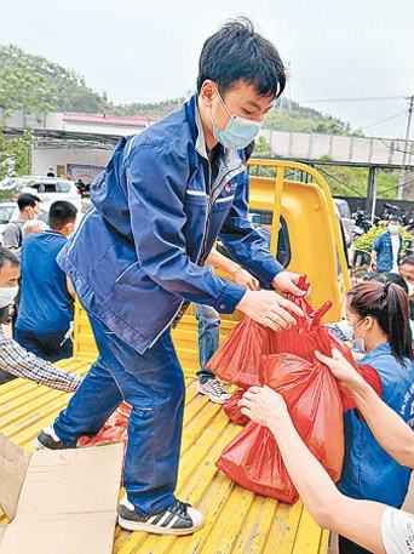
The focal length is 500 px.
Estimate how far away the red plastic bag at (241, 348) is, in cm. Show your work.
Edges: (261, 326), (224, 382)
Physical size: about 31.2 cm
Apparent size = sqrt((261 - 224)^2 + (382 - 326)^2) = 67 px
Depth = focal length * physical size / apparent size = 500 * 31.2 / 67 = 232.8 cm
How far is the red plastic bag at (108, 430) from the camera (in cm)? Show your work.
Edges: (78, 446), (127, 404)
Physical size: about 29.9 cm
Apparent size = sqrt((127 - 78)^2 + (446 - 404)^2) = 65 px
Depth = focal length * physical size / apparent size = 500 * 29.9 / 65 = 230.0 cm
